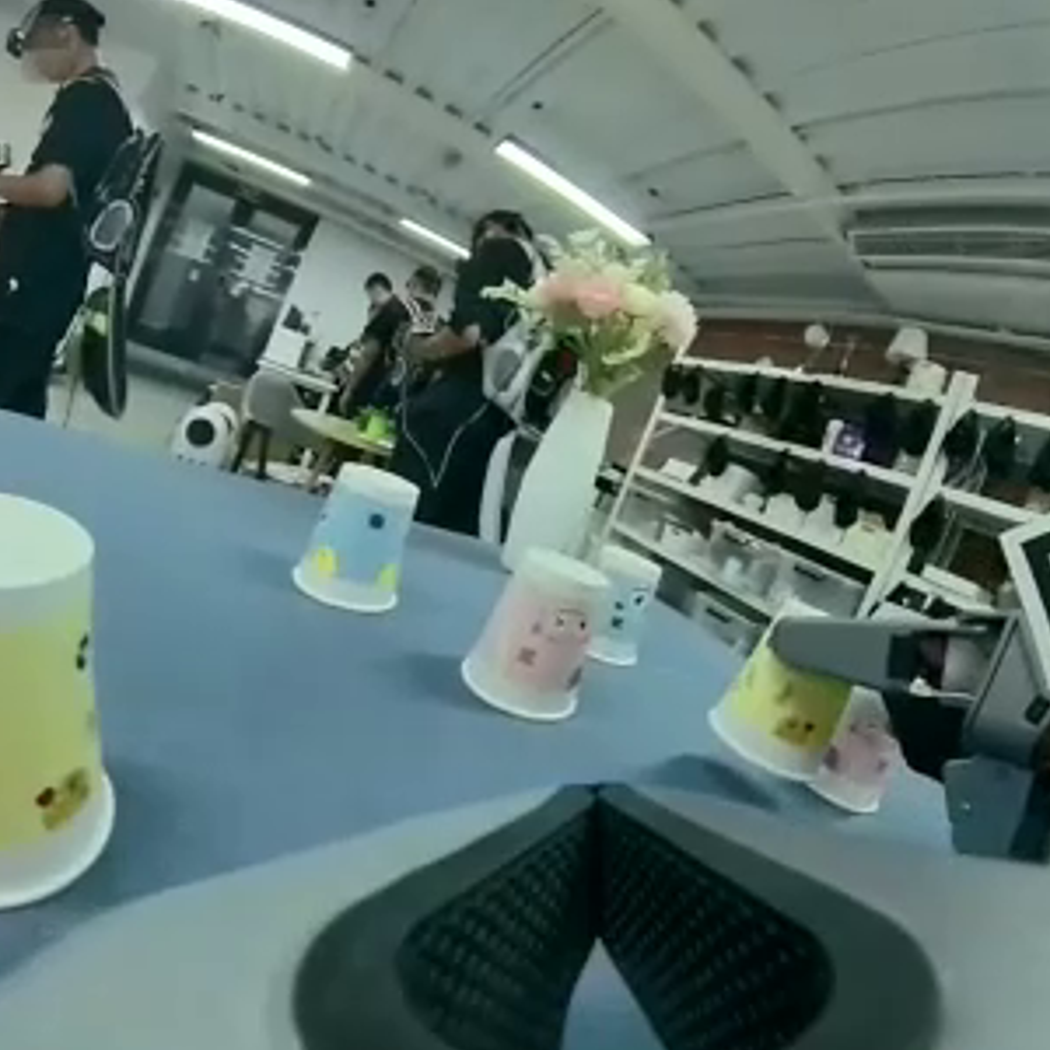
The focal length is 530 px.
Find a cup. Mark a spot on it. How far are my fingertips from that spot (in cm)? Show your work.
Where the fingertips would meet: pixel (624, 772), depth ≈ 11.0 cm
Cup: pixel (348, 565), depth ≈ 31.8 cm
Forward = object depth - fingertip depth = 31.8 - 11.0 = 20.8 cm
Right of the fingertips ≈ -16.0 cm
Down from the fingertips ≈ -3.1 cm
Distance = √(forward² + right² + down²) = √(20.8² + (-16.0)² + (-3.1)²) = 26.4 cm
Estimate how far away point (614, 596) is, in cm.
42.0
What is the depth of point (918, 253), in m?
2.339
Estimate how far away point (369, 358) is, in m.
2.844
